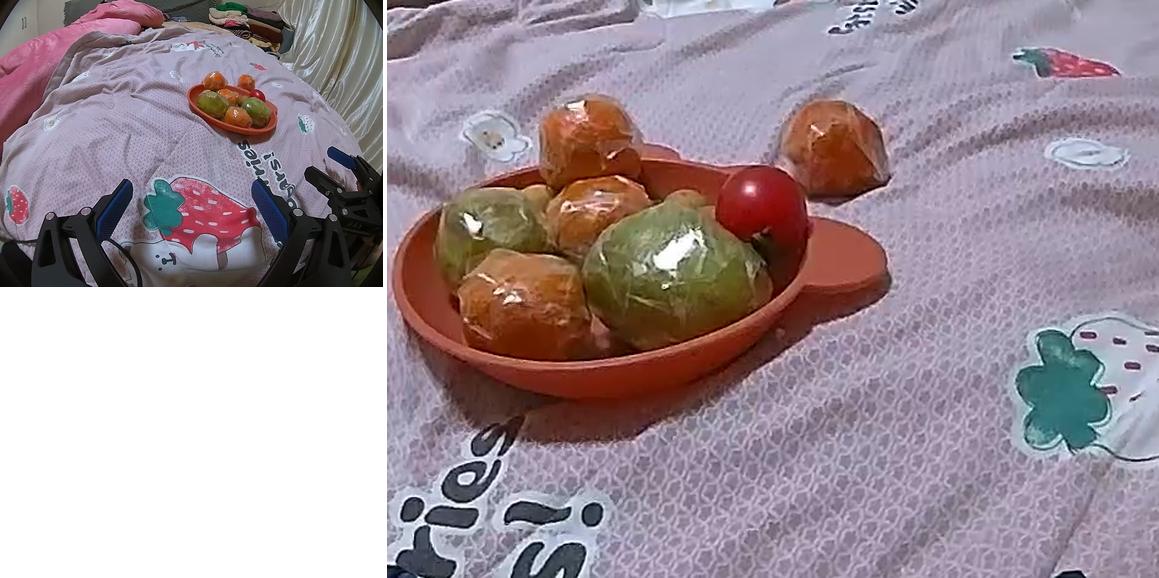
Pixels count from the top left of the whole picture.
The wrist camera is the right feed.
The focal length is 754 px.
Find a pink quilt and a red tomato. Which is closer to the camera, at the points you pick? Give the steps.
Pink quilt: at (984, 483), depth ≈ 17.1 cm
Red tomato: at (763, 202), depth ≈ 22.6 cm
Comparison: 17.1 < 22.6
Answer: pink quilt
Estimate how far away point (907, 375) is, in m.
0.193
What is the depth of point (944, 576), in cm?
15.5
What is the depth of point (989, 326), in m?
0.203
